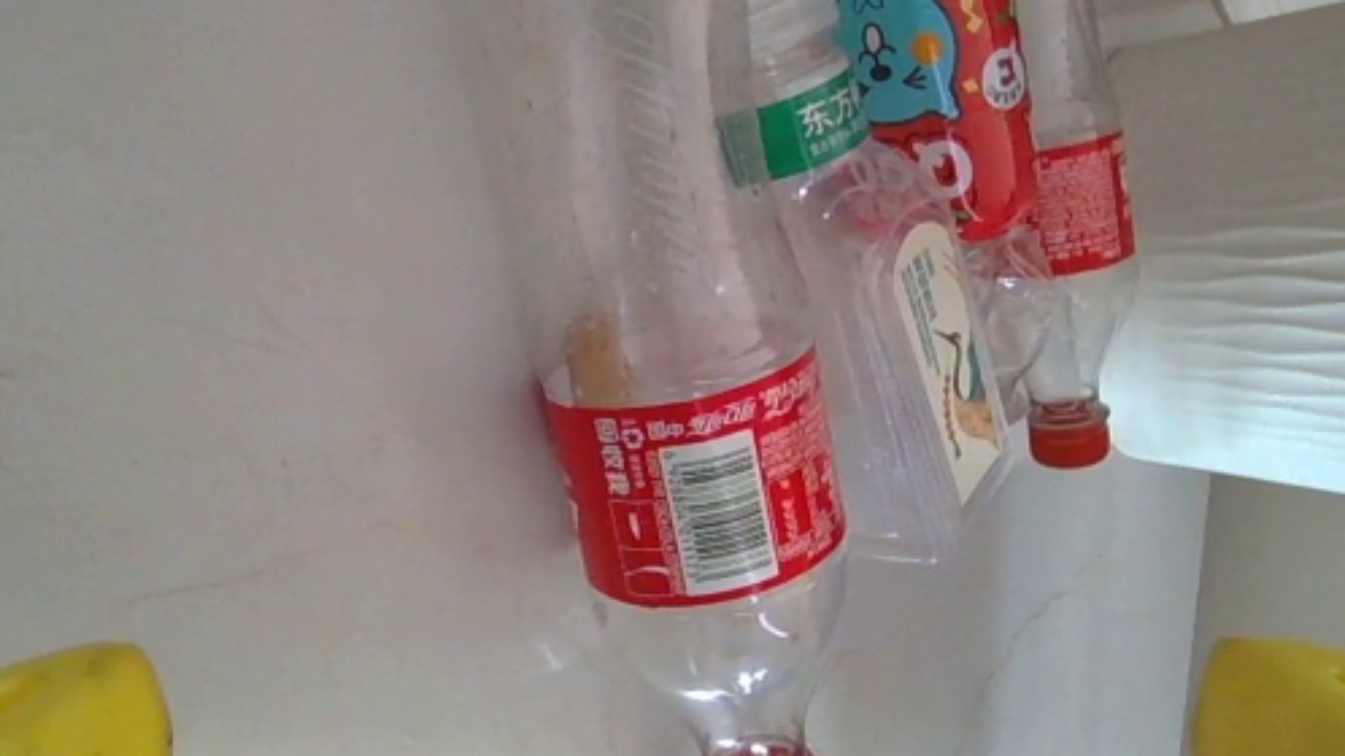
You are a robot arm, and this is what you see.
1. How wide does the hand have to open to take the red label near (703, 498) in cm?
Roughly 5.6cm
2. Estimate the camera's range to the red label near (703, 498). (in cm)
Roughly 21.7cm
